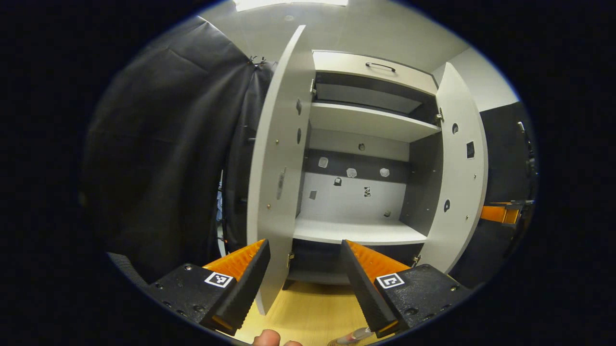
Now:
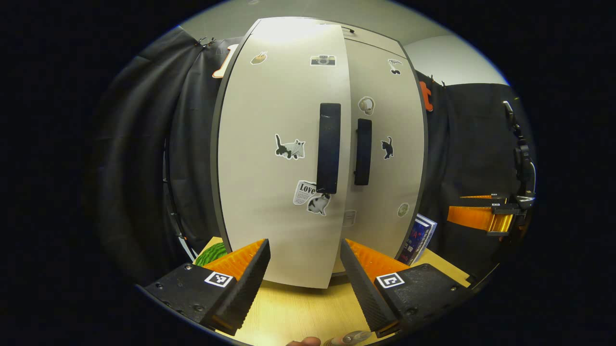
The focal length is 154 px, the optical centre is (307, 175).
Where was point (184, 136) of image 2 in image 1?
[243, 153]
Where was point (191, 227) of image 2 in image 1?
[236, 232]
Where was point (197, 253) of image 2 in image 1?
hidden
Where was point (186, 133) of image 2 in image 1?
[246, 151]
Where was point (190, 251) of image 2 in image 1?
[226, 253]
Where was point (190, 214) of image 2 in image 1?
[238, 221]
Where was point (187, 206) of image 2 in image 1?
[236, 214]
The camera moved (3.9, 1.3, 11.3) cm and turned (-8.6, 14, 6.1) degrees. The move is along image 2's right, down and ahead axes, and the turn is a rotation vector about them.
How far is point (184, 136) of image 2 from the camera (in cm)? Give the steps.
Match in image 1: (243, 153)
Lens distortion: too large to triangulate
Estimated depth ~ 54.0 cm
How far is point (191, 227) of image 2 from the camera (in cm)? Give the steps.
Match in image 1: (236, 232)
Lens distortion: too large to triangulate
Estimated depth ~ 59.8 cm
